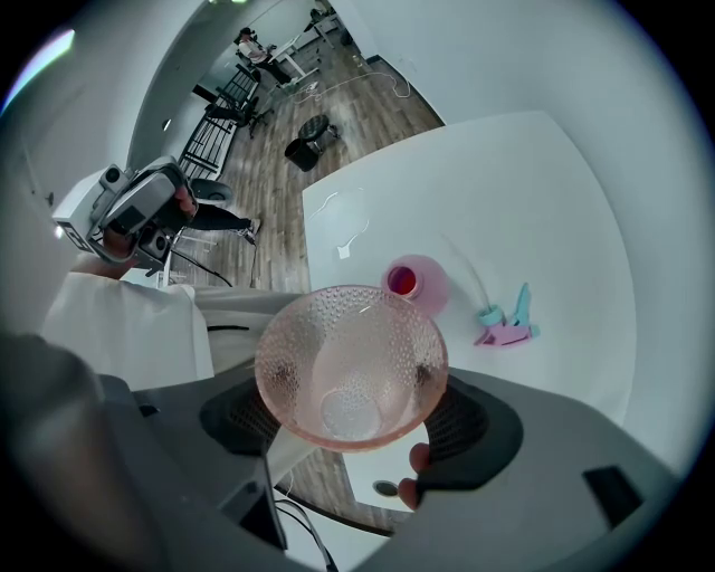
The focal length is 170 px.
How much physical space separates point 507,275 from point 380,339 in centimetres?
23.8

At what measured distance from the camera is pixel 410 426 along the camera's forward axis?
0.170 ft

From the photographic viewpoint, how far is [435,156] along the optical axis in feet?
0.825

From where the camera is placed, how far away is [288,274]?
1.480 meters

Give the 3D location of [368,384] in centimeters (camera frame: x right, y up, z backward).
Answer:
(0.6, -4.9, -7.4)

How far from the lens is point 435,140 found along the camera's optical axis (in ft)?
0.828

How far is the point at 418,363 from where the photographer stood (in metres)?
0.068

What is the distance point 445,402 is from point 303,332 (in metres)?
0.072

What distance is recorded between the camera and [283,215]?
1595mm

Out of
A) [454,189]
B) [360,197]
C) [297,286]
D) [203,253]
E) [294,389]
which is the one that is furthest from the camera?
[203,253]

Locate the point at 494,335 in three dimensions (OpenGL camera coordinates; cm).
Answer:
(18.5, -7.1, -18.5)

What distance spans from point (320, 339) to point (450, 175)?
31.8 centimetres

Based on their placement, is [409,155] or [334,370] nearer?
[334,370]

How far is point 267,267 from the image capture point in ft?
5.347

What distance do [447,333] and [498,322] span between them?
74 millimetres

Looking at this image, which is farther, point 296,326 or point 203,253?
point 203,253

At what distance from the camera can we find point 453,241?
0.767 ft

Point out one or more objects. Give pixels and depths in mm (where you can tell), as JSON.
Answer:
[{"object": "pink container", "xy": [416, 283], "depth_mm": 112}, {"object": "clear pink dimpled cup", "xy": [349, 364]}, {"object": "white table", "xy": [525, 201]}]
